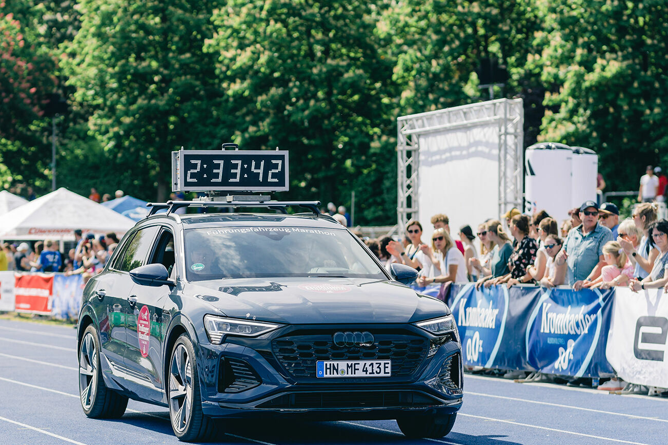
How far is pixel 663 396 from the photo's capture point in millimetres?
15660

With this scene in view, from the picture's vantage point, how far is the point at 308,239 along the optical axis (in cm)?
1219

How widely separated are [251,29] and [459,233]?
3627 cm

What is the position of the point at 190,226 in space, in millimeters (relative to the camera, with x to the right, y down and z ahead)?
(-1200, 34, 12180)

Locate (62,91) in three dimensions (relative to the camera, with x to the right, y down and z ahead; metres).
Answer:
(-13.09, -6.32, 70.09)

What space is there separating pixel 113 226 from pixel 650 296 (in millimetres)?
22096

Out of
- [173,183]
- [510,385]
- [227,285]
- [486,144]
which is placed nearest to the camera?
[227,285]

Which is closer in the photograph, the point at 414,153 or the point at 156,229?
the point at 156,229

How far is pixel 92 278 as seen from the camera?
46.6ft

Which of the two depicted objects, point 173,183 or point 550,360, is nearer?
point 173,183

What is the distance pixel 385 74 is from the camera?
56.9m

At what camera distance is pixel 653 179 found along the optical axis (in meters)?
38.1

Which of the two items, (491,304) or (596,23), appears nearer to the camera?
(491,304)

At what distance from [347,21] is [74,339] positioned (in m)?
31.1

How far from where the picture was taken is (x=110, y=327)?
42.6 feet

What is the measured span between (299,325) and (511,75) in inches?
1774

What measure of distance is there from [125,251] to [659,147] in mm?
37887

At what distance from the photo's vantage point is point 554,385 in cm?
1717

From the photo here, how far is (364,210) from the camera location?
58.3m

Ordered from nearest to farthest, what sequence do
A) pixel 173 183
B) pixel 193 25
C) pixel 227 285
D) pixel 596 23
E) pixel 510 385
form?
pixel 227 285 < pixel 173 183 < pixel 510 385 < pixel 596 23 < pixel 193 25

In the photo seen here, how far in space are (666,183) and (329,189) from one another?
18.9 m

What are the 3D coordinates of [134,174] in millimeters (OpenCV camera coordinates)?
(-8921, -2157, 65129)

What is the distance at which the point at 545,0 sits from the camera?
49756 mm
